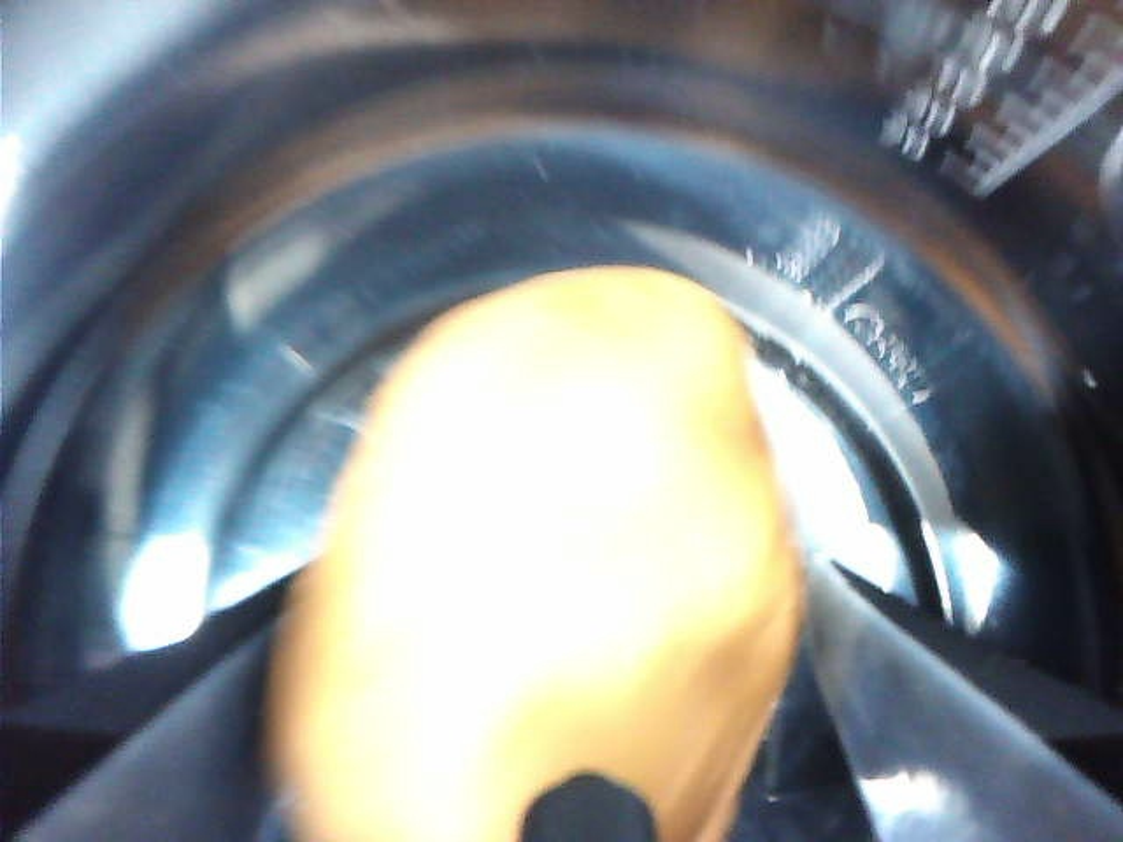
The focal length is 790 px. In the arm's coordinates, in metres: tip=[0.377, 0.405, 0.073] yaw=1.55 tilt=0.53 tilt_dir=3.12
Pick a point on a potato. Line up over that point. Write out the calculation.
Potato: at (536, 562)
Where the gripper would land: (574, 571)
Offset right in the image ≈ -0.005 m
Offset up in the image ≈ 0.003 m
Image right, in the arm's axes = (cos(yaw), sin(yaw)) = (cos(1.55), sin(1.55)) = (0.021, 1.000)
Image up, in the arm's axes = (-sin(yaw), cos(yaw)) = (-1.000, 0.021)
Move = offset right * image right + offset up * image up = -0.005 * (0.021, 1.000) + 0.003 * (-1.000, 0.021) = (-0.003, -0.005) m
Goal = tip + move = (0.377, 0.405) + (-0.003, -0.005) = (0.374, 0.400) m
Length of the move = sqrt((-0.003)^2 + (-0.005)^2) = 0.006 m
Lined up before the move (within 0.02 m)? 0.006 < 0.02, so yes
